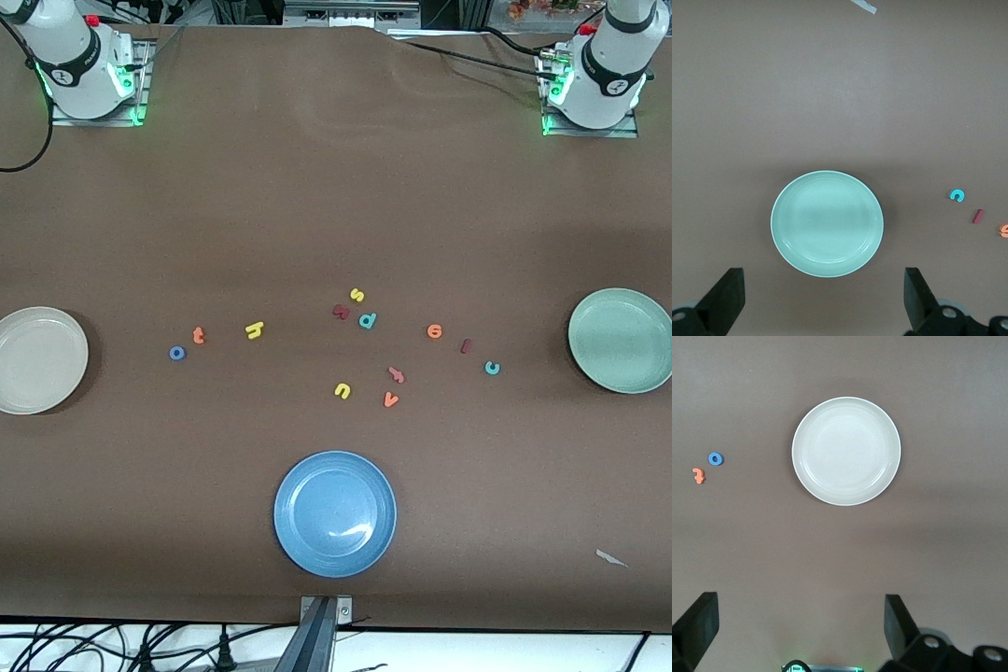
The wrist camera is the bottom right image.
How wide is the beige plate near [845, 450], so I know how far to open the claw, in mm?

201mm

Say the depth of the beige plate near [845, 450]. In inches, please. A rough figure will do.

21in

